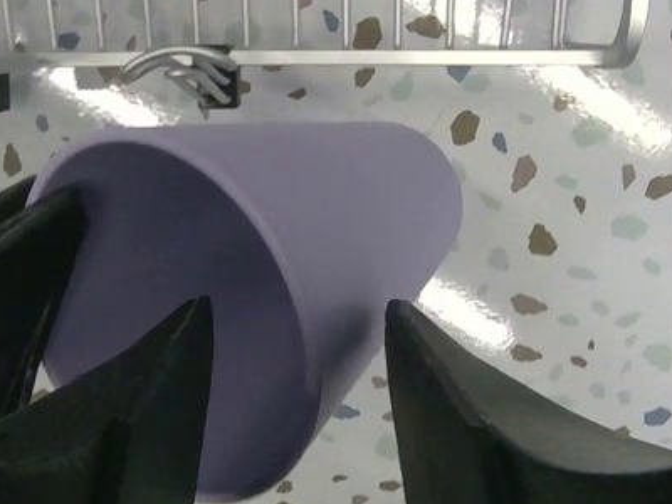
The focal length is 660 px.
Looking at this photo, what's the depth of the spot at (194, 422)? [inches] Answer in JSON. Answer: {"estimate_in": 4.9}
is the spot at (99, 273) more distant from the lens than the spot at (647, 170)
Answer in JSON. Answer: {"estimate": false}
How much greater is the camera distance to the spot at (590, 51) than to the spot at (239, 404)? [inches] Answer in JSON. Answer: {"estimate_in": 3.8}
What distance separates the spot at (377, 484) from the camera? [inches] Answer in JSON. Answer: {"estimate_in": 17.0}
